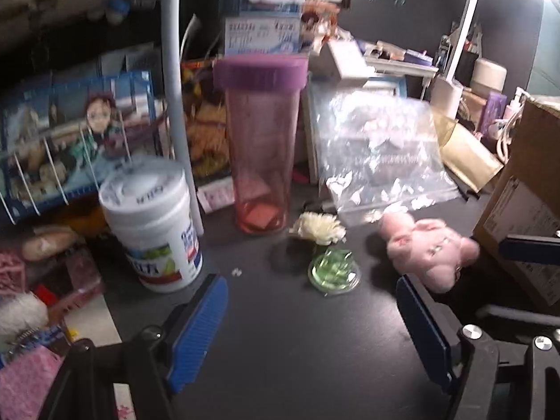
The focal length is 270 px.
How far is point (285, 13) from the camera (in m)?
0.270
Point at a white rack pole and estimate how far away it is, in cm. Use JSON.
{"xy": [176, 51], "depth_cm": 15.8}
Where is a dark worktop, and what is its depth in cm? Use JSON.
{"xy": [296, 353], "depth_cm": 17.9}
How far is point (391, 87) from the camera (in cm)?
38.4
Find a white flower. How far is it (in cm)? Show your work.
Position in the image: (320, 226)
Edges: (297, 219), (344, 236)
Apparent span = sqrt((344 - 297)^2 + (236 - 219)^2) = 50 px
Real span ≈ 4.6 cm
Depth = focal length * real span / apparent span = 270 * 4.6 / 50 = 24.8 cm
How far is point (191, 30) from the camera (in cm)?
25.5
